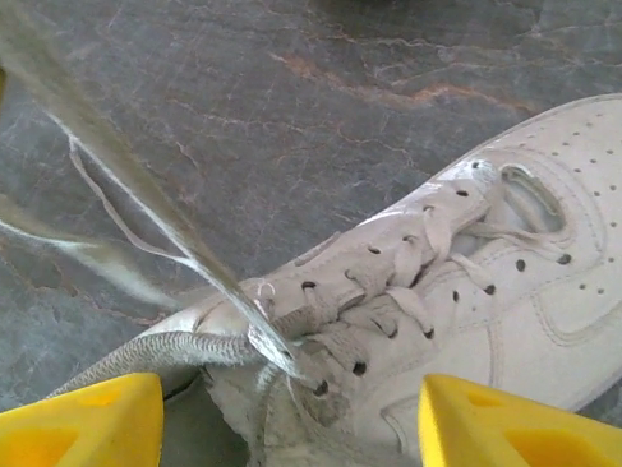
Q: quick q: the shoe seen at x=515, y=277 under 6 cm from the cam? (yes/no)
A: no
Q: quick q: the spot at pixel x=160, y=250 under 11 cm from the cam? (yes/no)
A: no
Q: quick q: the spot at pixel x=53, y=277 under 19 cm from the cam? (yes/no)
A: no
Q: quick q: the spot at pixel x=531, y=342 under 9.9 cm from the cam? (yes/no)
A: no
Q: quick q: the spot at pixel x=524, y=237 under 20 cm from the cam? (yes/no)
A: yes
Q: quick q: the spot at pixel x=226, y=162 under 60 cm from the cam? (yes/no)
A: yes
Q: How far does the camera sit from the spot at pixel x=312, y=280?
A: Maybe 13.9 cm.
